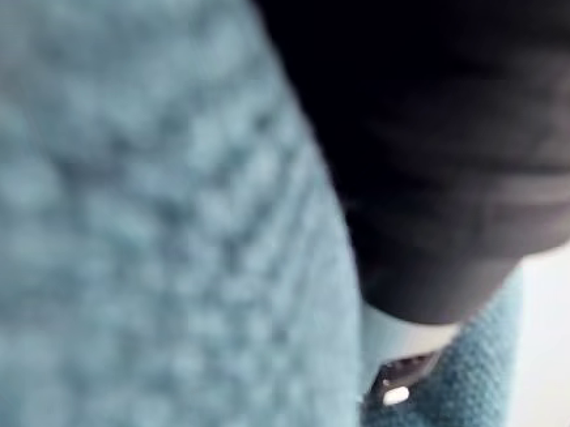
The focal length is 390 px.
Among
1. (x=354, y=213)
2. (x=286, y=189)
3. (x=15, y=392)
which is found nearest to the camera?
(x=15, y=392)

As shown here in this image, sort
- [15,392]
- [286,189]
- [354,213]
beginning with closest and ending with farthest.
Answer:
1. [15,392]
2. [286,189]
3. [354,213]

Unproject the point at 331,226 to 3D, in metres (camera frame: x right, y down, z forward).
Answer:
(0.007, 0.002, 0.059)

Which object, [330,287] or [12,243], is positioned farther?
[330,287]

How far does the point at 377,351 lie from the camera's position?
0.278 feet

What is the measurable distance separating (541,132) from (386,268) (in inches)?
1.32

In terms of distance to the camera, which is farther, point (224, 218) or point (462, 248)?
point (462, 248)

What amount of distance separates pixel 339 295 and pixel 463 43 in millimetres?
55

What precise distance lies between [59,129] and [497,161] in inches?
2.52

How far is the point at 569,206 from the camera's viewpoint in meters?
0.068

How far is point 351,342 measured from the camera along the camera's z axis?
0.197 feet

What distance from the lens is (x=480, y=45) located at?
0.273ft

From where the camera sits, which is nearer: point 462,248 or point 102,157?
point 102,157

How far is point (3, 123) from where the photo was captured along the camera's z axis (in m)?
0.037

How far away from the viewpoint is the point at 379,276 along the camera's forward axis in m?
0.076

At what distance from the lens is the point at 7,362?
32 mm

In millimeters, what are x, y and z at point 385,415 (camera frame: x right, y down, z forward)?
(25, 51, 98)

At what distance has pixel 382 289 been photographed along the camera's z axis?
7.8 cm

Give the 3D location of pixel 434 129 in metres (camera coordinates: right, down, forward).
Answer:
(0.024, -0.013, 0.065)

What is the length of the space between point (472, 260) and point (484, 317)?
3.3 centimetres

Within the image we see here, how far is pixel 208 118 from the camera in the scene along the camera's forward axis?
4.7 cm

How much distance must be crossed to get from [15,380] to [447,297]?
69mm

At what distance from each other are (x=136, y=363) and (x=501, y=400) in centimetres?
9.4
